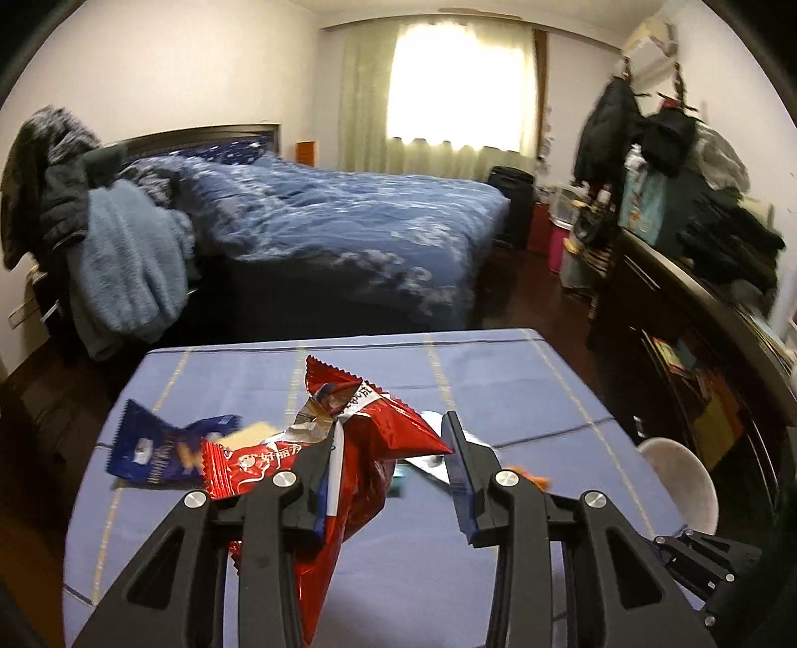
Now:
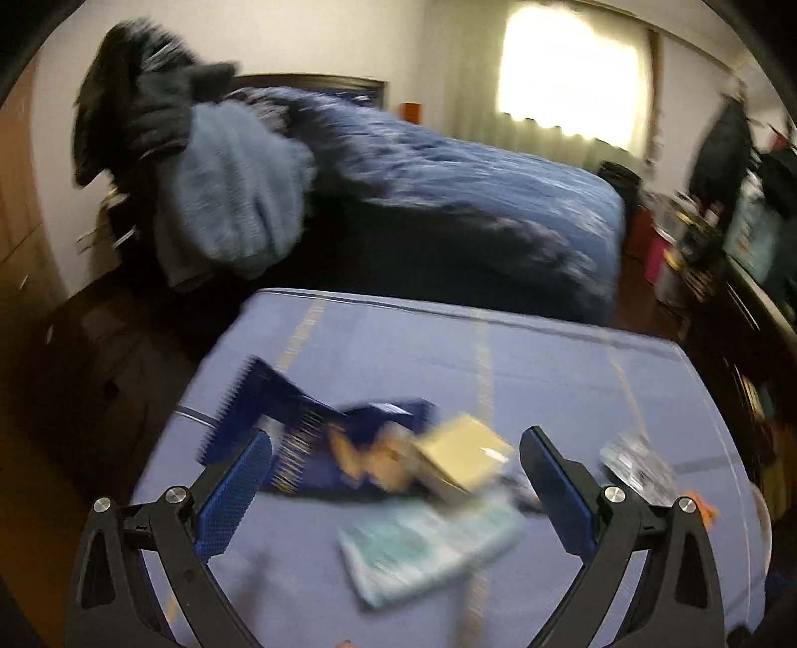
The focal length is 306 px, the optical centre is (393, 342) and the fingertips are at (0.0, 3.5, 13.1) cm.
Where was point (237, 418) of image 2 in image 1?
[124, 442]
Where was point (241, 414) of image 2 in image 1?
[127, 439]
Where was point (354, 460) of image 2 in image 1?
[190, 459]
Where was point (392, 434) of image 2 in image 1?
[211, 439]
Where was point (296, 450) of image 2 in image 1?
[160, 457]
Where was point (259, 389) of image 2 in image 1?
[135, 420]
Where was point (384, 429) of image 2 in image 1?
[206, 436]
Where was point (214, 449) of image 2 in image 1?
[112, 463]
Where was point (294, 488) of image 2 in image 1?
[159, 481]
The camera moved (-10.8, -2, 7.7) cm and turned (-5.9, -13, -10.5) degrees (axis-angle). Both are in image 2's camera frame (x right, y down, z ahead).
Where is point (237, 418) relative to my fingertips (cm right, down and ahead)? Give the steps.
Same point in image 1: (124, 442)
Lens distortion: too large to triangulate
Estimated depth ≈ 16.3 cm
Right of the camera ≈ -9.4 cm
Down from the camera ≈ 4.6 cm
Offset = (right, down, depth) − fingertips = (-9.4, 4.6, 16.3) − (0.0, 3.5, 13.1) = (-9.4, 1.1, 3.2) cm
Would the fingertips close on that exact spot? no
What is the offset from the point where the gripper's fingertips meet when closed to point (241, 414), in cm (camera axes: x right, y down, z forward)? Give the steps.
Same point in image 1: (127, 439)
Lens distortion: too large to triangulate
Estimated depth ≈ 16.5 cm
Right of the camera ≈ -9.2 cm
Down from the camera ≈ 4.4 cm
Offset = (right, down, depth) − fingertips = (-9.2, 4.4, 16.5) − (0.0, 3.5, 13.1) = (-9.2, 0.9, 3.4) cm
Would the fingertips close on that exact spot? no
